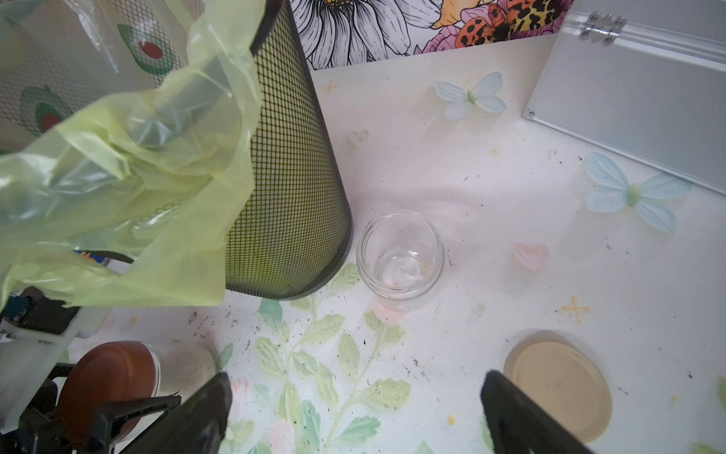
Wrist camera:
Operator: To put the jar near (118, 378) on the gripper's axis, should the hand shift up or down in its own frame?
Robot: down
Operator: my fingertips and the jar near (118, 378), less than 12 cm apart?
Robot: no
